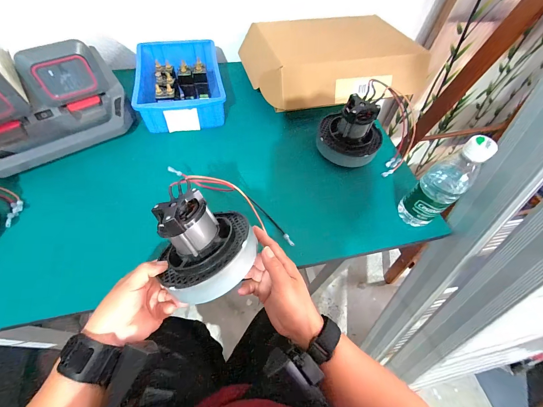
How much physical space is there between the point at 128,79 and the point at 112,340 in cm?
50.9

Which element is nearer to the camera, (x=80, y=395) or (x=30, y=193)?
(x=80, y=395)

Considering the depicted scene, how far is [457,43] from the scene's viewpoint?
2.697 ft

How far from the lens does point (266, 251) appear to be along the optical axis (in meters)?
0.311

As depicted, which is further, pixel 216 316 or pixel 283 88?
pixel 216 316

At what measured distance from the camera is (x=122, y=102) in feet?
1.632

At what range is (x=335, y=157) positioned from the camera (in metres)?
0.503

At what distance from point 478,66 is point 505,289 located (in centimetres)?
53.6

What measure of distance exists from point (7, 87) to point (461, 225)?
0.783 metres

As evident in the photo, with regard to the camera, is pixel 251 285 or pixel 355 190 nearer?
pixel 251 285

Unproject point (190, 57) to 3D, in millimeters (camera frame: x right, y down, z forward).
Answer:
(-197, -357, 615)

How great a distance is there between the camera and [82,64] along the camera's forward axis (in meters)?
0.430

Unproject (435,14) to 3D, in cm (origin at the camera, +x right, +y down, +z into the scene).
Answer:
(49.0, -56.6, 76.3)

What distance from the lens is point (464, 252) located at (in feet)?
1.477

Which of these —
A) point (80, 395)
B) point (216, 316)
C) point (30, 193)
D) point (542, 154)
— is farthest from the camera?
point (216, 316)

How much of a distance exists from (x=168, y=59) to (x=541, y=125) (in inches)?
27.71

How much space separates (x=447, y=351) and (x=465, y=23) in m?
0.909

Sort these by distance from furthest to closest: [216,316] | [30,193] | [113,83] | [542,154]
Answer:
[216,316] → [113,83] → [30,193] → [542,154]

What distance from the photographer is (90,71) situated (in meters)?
0.445

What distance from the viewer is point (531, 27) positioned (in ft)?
2.746

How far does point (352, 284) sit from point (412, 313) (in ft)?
1.838

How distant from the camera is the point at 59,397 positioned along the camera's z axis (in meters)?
0.237

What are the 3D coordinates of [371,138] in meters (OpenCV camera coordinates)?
(0.197, -0.128, 0.502)
